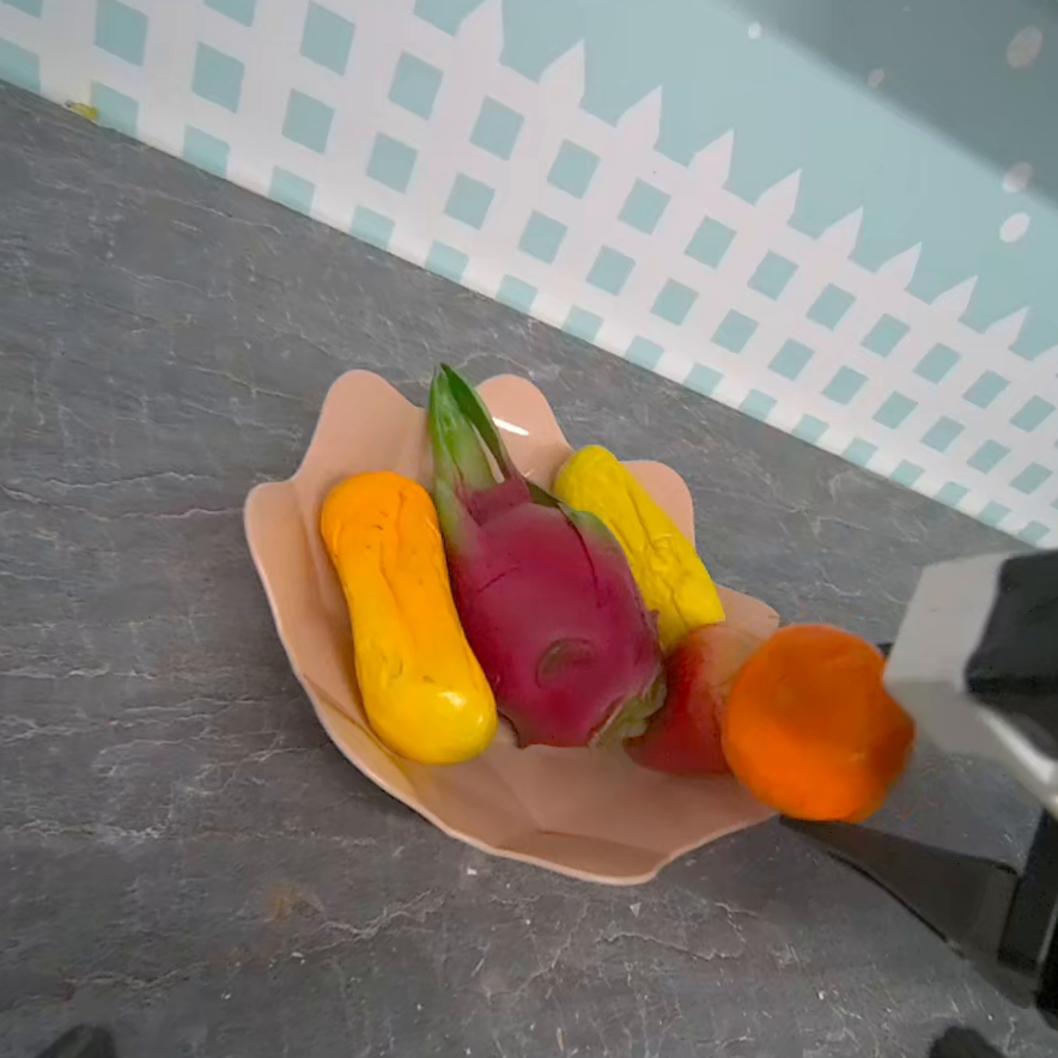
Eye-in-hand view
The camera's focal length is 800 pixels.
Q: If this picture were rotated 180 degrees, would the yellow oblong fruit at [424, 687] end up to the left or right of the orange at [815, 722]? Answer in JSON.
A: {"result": "right"}
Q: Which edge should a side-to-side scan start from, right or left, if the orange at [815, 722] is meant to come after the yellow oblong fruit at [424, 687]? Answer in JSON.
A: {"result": "left"}
